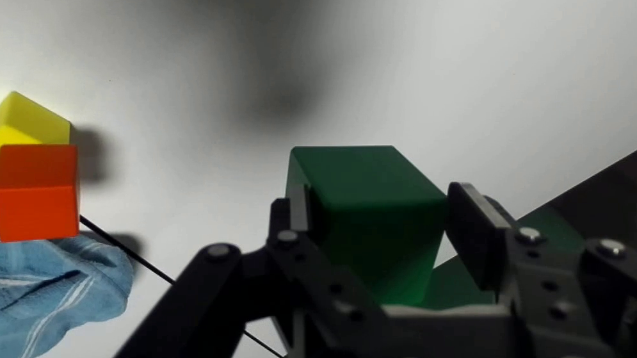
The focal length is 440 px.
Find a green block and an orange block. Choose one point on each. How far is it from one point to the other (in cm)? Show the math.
Green block: at (372, 237), depth ≈ 15.9 cm
Orange block: at (34, 183), depth ≈ 29.3 cm
Gap across the image ≈ 20.2 cm
Depth gap = 29.3 - 15.9 = 13.4 cm
Straight-line distance = √(gap across the image² + depth gap²) = √(20.2² + 13.4²) = 24.2 cm
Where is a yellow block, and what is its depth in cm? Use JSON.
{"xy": [20, 123], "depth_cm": 32.2}
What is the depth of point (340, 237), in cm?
15.6
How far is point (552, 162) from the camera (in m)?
0.669
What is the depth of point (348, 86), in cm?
45.3
